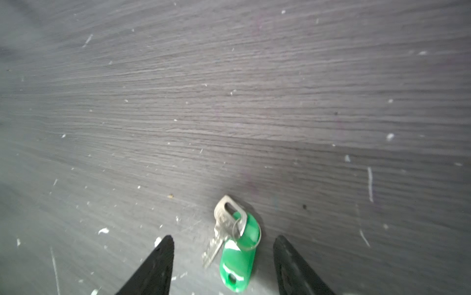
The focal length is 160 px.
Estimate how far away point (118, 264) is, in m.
0.159
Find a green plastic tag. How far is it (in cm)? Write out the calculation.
Pixel: (238, 256)
Edge pixels: (223, 247), (254, 255)
Apparent size = √((254 - 223)² + (255 - 247)²) = 32 px
Actual size ≈ 2.1 cm
Distance from the camera = focal length × actual size / apparent size = 160 × 2.1 / 32 = 10.5 cm
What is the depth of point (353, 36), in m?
0.095
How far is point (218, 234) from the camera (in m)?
0.120
